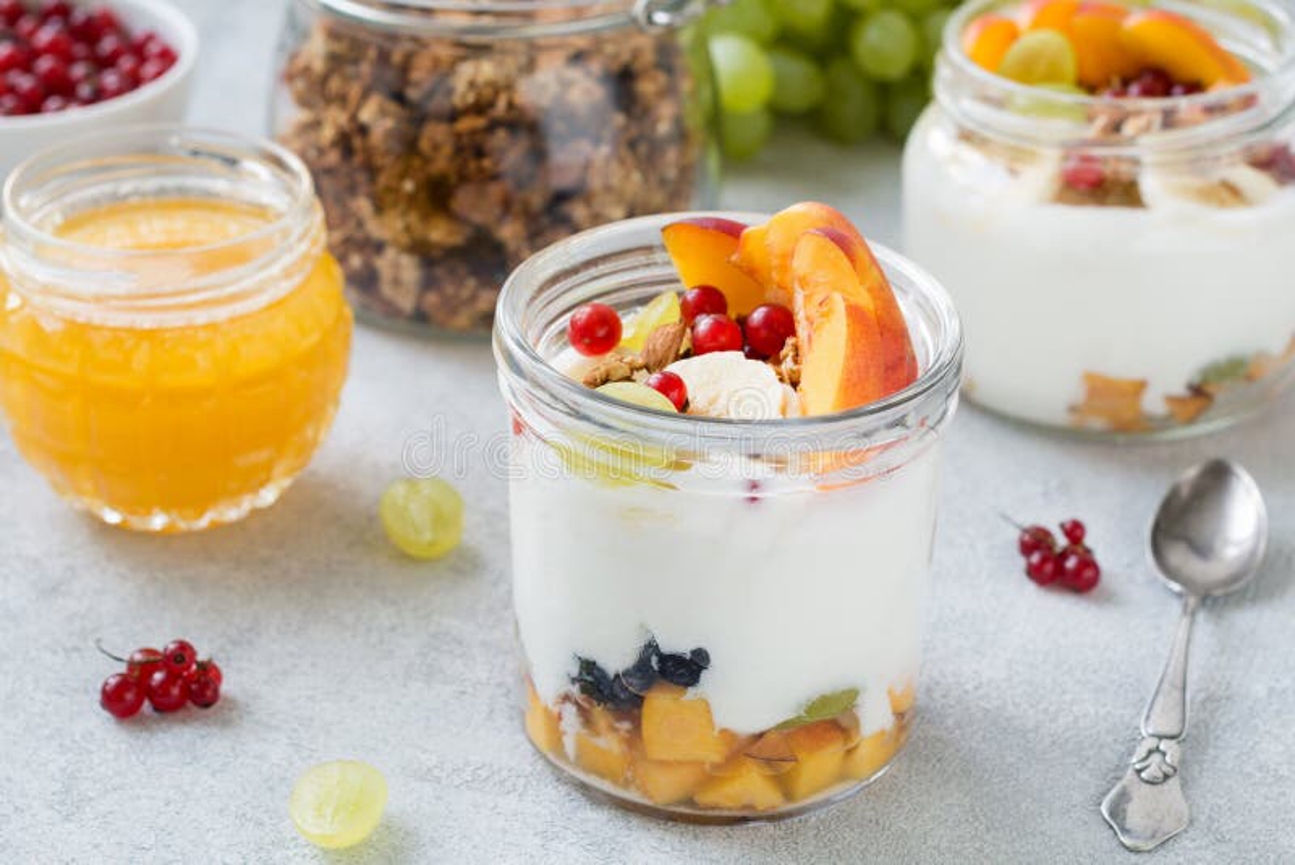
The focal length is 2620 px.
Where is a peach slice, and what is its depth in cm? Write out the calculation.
Location: (847, 326)
Edge pixels: (827, 229), (861, 404)
Span in the image = sqrt((861 - 827)^2 + (404 - 229)^2) = 178 px
True span: about 3.1 cm
Distance from the camera = focal length * true span / span in the image = 2620 * 3.1 / 178 = 45.6 cm
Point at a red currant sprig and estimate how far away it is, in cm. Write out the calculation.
Location: (161, 681)
Edge pixels: (99, 689), (222, 674)
Span in the image = sqrt((222 - 99)^2 + (689 - 674)^2) = 124 px
True span: about 2.4 cm
Distance from the camera = focal length * true span / span in the image = 2620 * 2.4 / 124 = 50.7 cm
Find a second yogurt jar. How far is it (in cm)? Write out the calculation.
Location: (724, 507)
Edge pixels: (719, 818), (729, 216)
Span in the image = sqrt((729 - 719)^2 + (818 - 216)^2) = 602 px
True span: about 10.5 cm
Distance from the camera = focal length * true span / span in the image = 2620 * 10.5 / 602 = 45.7 cm
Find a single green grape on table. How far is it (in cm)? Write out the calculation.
Location: (339, 804)
Edge pixels: (293, 823), (386, 781)
Span in the image = sqrt((386 - 293)^2 + (823 - 781)^2) = 102 px
True span: about 1.8 cm
Distance from the camera = focal length * true span / span in the image = 2620 * 1.8 / 102 = 46.2 cm
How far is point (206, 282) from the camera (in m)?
0.531
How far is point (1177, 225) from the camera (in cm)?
56.8
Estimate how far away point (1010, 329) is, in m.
0.590
